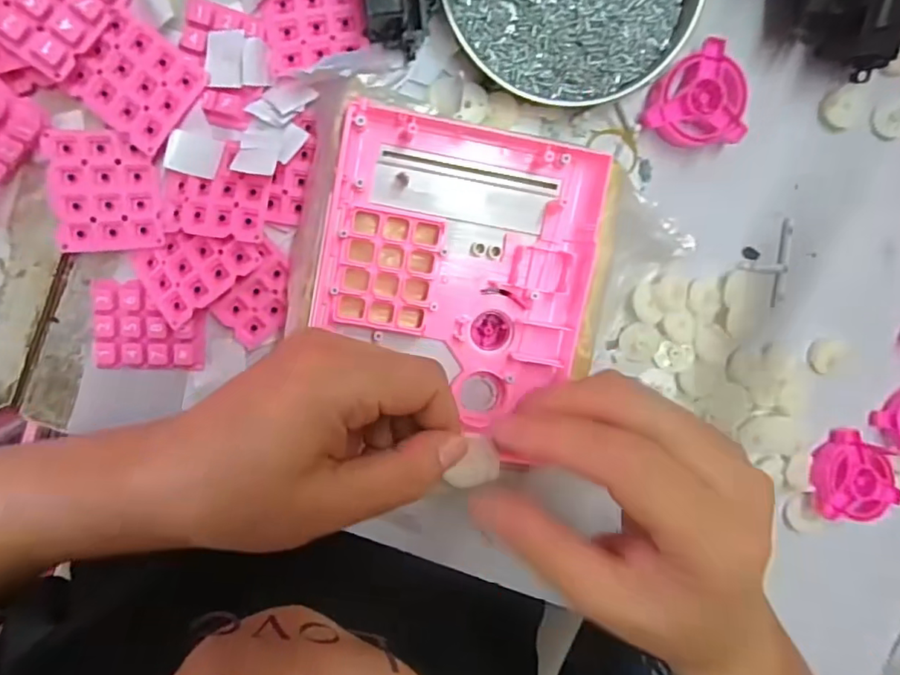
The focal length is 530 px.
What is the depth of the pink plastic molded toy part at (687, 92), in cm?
29.1
